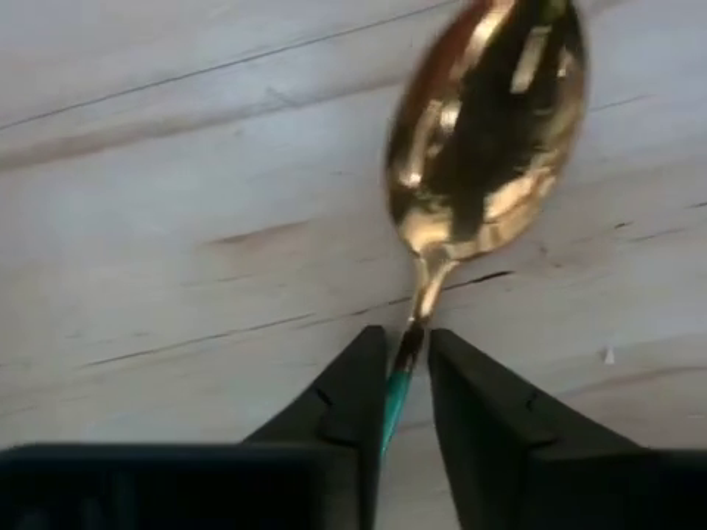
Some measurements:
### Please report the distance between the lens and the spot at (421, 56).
Maybe 0.096 metres.

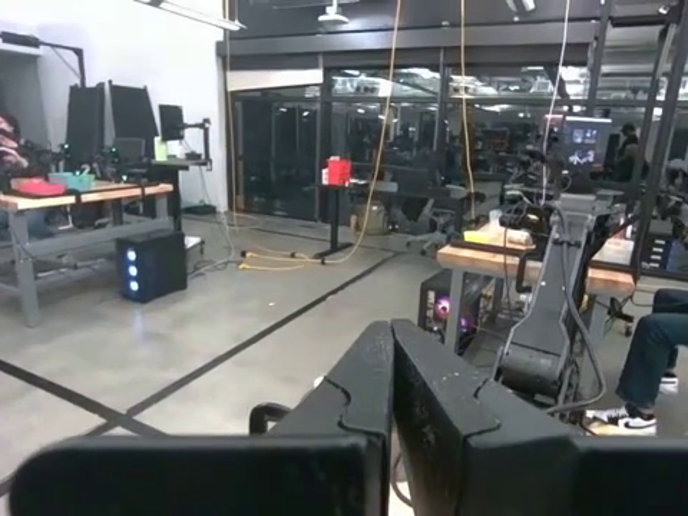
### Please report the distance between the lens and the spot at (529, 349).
Maybe 0.488 metres.

